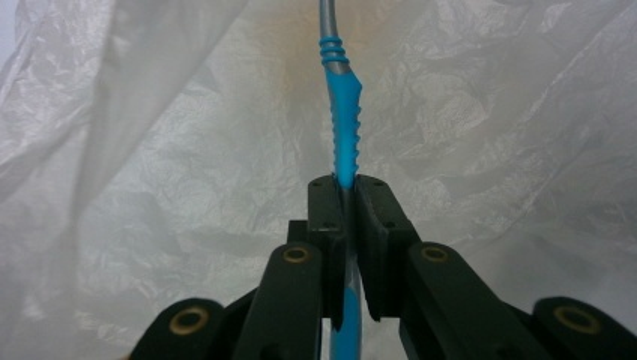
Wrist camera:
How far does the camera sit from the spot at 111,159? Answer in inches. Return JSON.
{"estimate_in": 7.9}

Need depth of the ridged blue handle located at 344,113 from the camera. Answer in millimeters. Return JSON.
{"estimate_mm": 91}

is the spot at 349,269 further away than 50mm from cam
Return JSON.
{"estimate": true}

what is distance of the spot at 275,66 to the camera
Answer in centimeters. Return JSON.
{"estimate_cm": 21.7}

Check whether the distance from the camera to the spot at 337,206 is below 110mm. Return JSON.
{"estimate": true}

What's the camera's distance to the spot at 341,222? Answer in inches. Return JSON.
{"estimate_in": 3.2}

